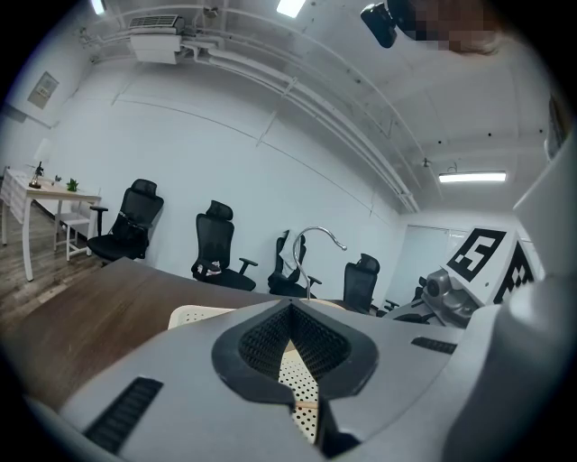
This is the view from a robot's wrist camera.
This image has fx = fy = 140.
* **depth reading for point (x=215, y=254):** 1.4m
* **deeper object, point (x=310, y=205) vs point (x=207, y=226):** Point (x=310, y=205)
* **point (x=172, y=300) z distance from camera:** 0.3m
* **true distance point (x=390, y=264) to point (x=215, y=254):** 3.8m
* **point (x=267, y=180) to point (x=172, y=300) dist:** 1.7m
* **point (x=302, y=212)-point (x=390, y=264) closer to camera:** Point (x=302, y=212)
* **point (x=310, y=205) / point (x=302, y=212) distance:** 0.2m
